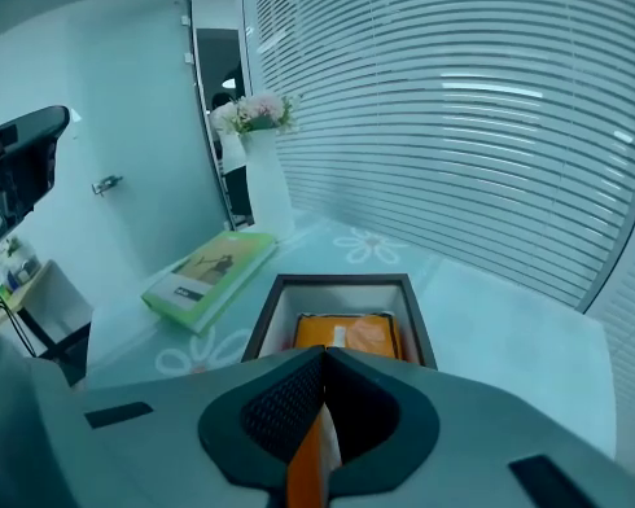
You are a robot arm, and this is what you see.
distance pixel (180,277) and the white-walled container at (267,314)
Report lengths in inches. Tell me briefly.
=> Measured in 3D, the distance from pixel (180,277) to the white-walled container at (267,314) is 10.1 in.
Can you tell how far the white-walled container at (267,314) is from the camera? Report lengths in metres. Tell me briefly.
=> The white-walled container at (267,314) has a depth from the camera of 0.164 m.
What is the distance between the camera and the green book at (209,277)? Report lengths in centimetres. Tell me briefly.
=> The depth of the green book at (209,277) is 31.1 cm.
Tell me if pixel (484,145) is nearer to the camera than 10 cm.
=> No
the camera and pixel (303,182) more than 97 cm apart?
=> No
